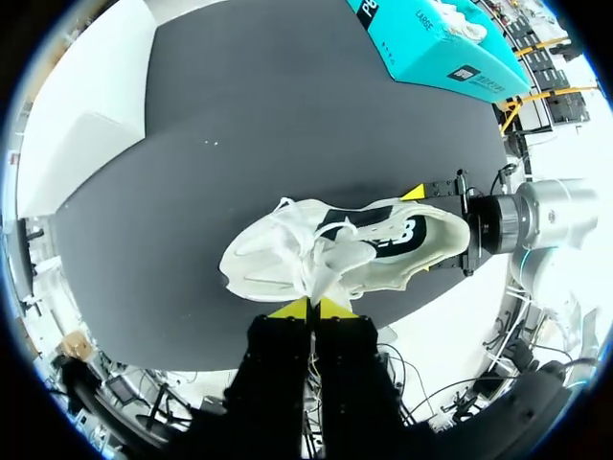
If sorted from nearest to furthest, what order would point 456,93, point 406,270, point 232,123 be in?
point 406,270 → point 232,123 → point 456,93

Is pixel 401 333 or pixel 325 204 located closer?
pixel 325 204

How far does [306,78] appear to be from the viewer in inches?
9.30

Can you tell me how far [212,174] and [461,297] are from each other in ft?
6.31

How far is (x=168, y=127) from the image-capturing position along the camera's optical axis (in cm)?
21.0

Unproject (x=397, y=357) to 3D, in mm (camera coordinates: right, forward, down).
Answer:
(442, 805, 679)

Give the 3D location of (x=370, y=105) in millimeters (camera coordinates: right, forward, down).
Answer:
(89, 257, -181)

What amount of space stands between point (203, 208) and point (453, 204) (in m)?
0.41

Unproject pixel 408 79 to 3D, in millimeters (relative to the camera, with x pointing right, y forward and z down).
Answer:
(166, 246, -249)

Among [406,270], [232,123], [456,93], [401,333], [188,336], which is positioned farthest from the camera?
[401,333]

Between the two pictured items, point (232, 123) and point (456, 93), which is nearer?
point (232, 123)

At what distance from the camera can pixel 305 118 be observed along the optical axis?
0.24 metres

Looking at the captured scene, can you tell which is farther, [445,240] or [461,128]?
[461,128]

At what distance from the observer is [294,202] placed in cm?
24.5

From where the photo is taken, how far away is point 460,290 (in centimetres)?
130.4

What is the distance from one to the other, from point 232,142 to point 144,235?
188 millimetres

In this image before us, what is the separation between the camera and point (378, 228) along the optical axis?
0.19 m

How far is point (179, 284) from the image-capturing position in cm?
23.9

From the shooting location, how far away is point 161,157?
0.702 ft

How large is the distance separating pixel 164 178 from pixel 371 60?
1.230ft

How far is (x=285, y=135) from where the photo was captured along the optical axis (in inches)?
9.57

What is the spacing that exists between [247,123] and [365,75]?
0.20 meters

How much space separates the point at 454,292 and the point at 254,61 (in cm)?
184.6
